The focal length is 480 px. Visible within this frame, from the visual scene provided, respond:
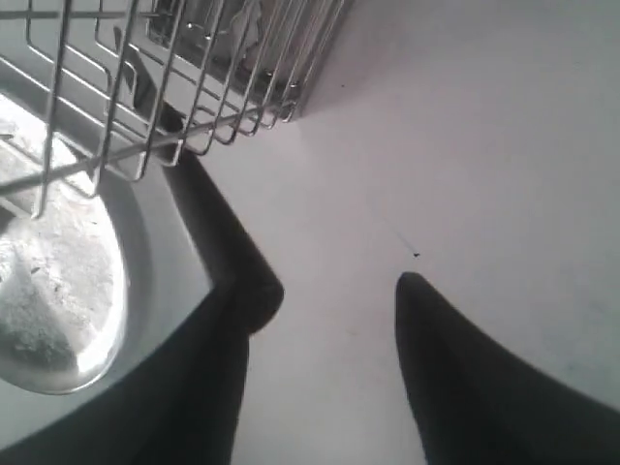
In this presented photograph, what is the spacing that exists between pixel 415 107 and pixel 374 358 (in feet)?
0.49

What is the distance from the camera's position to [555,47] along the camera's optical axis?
0.23 meters

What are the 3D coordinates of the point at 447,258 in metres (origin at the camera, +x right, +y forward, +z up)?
(0.076, 0.264, -0.027)

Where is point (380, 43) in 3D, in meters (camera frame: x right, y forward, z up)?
(0.037, 0.252, 0.087)

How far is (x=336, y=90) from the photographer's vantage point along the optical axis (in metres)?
0.27

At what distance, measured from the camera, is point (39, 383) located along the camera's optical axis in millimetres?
410

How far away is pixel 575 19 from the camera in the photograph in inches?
8.64

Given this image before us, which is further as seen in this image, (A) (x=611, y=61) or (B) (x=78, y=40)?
(B) (x=78, y=40)

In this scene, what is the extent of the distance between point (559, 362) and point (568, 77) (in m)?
0.14

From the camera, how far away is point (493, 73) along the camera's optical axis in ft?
0.78

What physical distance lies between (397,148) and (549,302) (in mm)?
112

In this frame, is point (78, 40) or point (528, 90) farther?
point (78, 40)

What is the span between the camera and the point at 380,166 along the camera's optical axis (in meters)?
0.27

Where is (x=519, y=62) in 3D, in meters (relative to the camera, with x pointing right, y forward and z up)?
(0.101, 0.231, 0.070)

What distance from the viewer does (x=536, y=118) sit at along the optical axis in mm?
235

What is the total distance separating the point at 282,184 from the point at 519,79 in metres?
0.14

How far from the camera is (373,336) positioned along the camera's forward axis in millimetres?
288

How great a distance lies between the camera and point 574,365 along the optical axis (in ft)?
0.82

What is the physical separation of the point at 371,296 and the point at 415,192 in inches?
2.70

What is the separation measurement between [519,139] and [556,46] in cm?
4.4
